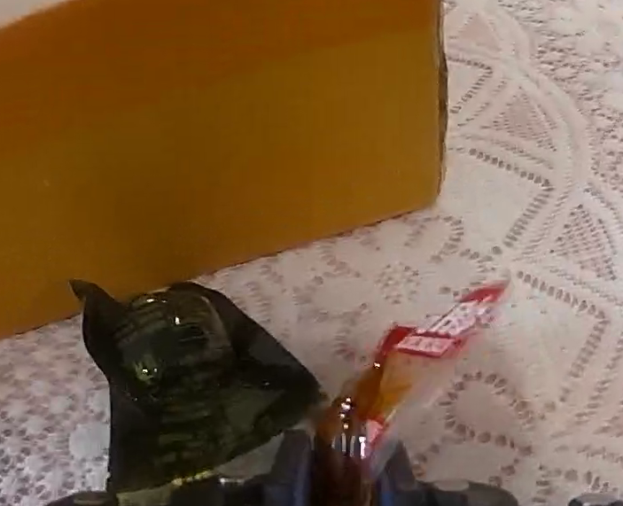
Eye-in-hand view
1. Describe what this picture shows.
A dark green packet and a clear, red-and-brown packet near the gripper lie on a white lace tablecloth, with an orange-brown box behind them.
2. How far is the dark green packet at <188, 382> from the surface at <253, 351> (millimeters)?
~22 millimetres
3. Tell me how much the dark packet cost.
I can't tell its price from the photo.
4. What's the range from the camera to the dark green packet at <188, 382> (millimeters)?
~170 millimetres
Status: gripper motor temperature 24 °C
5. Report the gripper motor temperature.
The gripper motor temperature is 24 °C.
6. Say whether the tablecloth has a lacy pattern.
Yes, it does.
